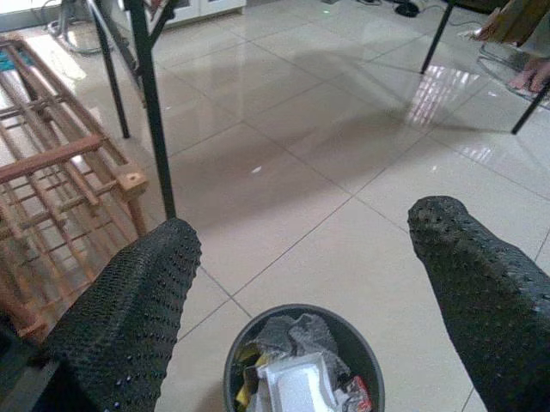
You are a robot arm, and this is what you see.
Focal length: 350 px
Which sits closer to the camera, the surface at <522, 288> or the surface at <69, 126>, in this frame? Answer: surface at <522, 288>
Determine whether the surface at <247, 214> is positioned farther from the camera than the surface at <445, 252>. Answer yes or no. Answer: yes
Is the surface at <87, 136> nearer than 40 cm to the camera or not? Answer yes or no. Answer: no
